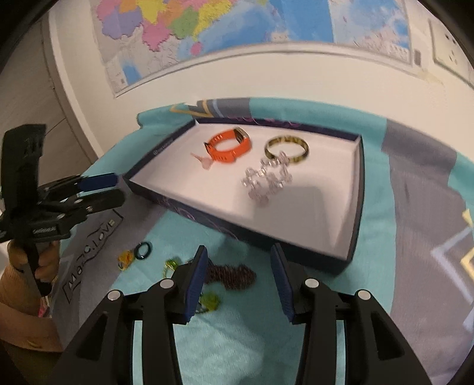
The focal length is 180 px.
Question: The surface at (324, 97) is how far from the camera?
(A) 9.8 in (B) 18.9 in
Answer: (A) 9.8 in

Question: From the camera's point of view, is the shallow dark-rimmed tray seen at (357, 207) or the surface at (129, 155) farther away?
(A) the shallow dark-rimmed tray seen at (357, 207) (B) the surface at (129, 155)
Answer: (B) the surface at (129, 155)

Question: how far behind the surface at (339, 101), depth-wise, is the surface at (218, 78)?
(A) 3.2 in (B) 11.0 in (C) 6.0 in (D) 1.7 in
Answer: (A) 3.2 in

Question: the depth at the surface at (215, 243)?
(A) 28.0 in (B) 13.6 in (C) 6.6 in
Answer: (C) 6.6 in

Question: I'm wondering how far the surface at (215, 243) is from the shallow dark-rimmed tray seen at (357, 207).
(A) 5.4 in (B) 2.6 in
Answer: (A) 5.4 in

